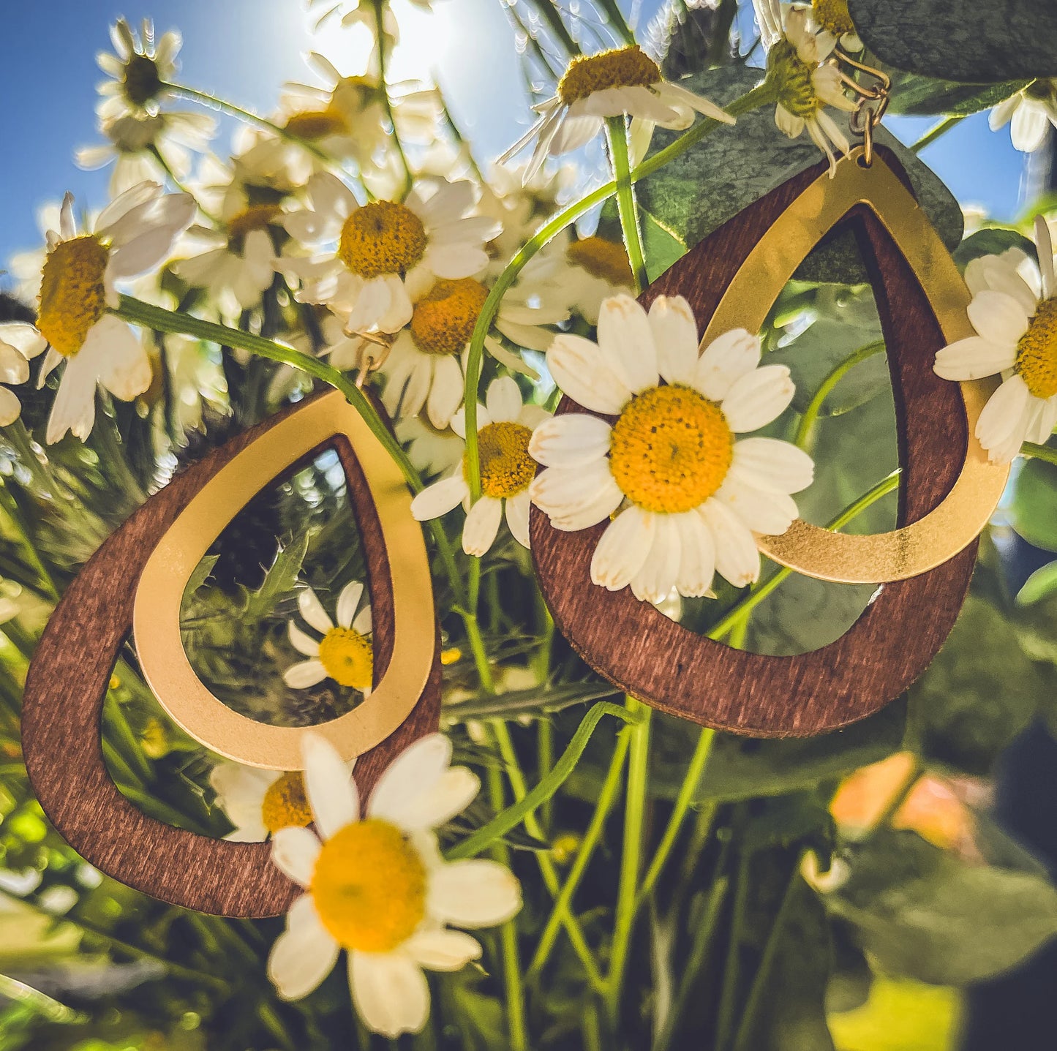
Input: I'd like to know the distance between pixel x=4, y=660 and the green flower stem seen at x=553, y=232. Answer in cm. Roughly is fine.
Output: 9 centimeters
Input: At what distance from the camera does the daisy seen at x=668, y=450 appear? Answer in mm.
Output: 79 millimeters
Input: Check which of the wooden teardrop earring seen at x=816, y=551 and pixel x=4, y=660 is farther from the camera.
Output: pixel x=4, y=660
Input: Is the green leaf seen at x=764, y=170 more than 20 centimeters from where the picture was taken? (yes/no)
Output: no
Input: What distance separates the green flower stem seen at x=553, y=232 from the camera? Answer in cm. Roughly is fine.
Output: 8 centimeters
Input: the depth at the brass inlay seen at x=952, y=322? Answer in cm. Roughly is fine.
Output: 9 centimeters
